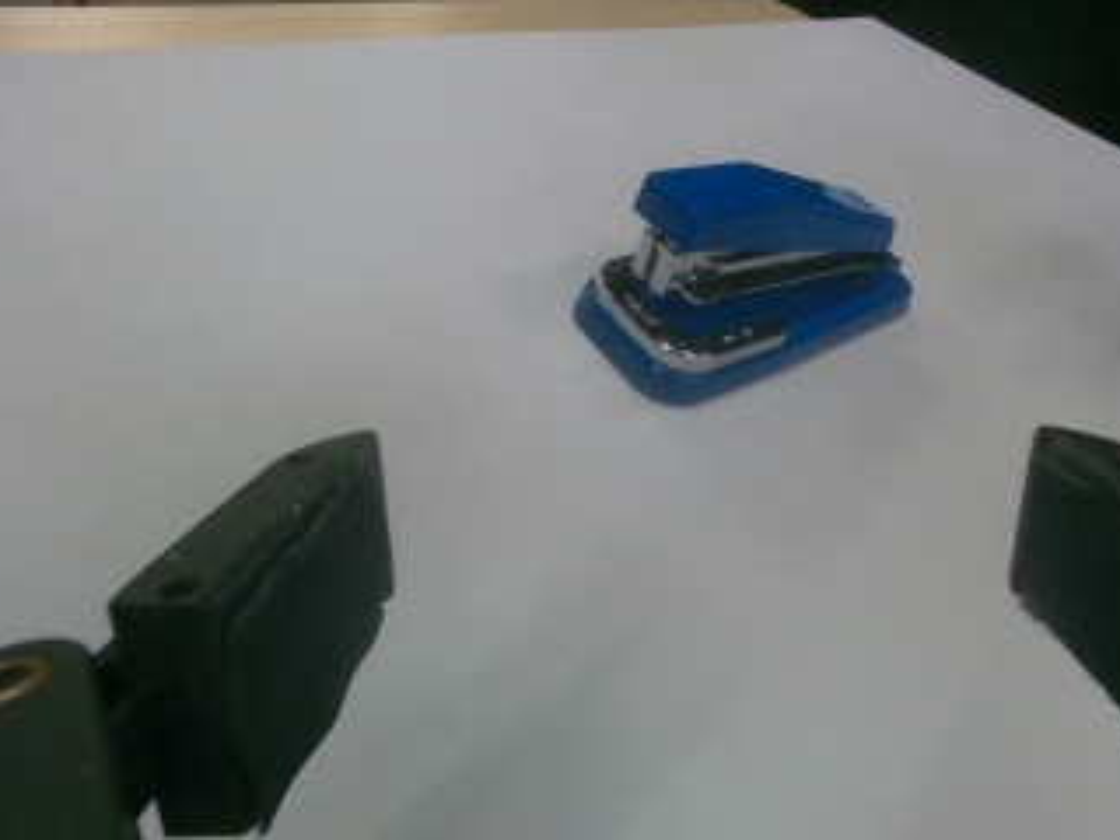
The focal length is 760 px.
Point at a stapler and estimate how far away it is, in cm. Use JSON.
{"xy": [757, 278], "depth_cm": 24.7}
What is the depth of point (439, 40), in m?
0.383
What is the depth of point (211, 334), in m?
0.211
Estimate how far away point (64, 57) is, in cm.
29.4
